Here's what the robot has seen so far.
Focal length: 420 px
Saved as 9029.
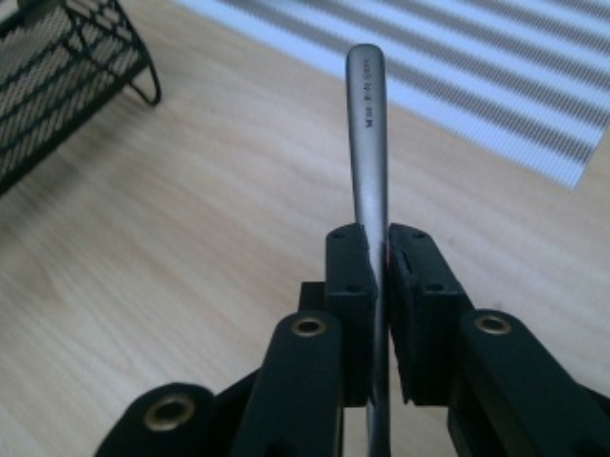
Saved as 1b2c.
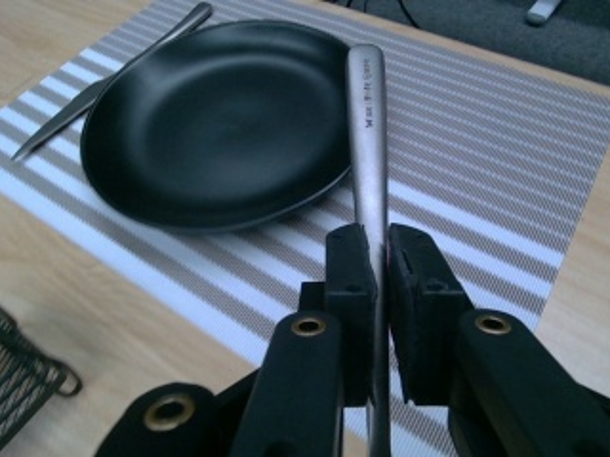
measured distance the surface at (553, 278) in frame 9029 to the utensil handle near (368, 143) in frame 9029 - 0.105 m.
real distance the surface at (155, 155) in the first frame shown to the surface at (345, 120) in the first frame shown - 0.095 m.
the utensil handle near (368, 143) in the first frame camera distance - 0.104 m.
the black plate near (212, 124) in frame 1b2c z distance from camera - 0.326 m.
